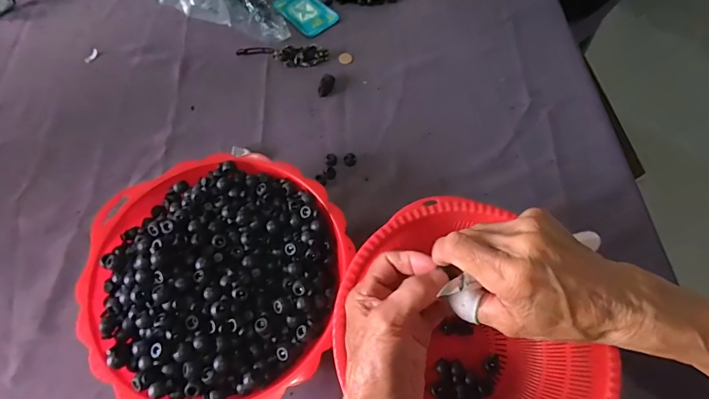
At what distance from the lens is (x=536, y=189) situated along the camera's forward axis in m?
0.478

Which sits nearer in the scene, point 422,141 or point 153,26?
point 422,141

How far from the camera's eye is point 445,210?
38.0 centimetres

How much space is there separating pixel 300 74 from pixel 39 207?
1.182 feet

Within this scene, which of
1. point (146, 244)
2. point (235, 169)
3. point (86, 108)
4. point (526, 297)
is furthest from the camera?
point (86, 108)

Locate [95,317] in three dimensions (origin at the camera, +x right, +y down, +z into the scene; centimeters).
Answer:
(-23.1, 10.5, 35.0)

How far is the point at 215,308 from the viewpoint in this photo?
0.341 m

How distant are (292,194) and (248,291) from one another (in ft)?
0.361

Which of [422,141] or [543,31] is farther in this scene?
[543,31]

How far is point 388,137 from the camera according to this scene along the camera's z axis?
0.519 metres

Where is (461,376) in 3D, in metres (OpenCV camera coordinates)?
(0.105, 0.173, 0.382)

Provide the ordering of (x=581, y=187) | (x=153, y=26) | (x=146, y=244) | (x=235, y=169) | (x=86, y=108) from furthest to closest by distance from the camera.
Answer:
(x=153, y=26), (x=86, y=108), (x=581, y=187), (x=235, y=169), (x=146, y=244)

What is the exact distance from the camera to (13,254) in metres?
0.440

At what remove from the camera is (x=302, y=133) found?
519mm

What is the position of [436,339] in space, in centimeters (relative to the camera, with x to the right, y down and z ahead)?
(8.2, 14.0, 39.3)

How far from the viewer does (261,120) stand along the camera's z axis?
0.528 metres

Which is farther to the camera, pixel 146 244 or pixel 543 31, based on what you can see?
pixel 543 31

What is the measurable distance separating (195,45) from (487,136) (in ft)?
1.434

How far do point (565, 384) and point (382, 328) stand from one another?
230 millimetres

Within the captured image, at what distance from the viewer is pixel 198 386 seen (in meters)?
0.328

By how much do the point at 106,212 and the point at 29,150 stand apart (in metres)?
0.204

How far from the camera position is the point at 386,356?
23.9cm

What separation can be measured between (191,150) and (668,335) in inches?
19.72
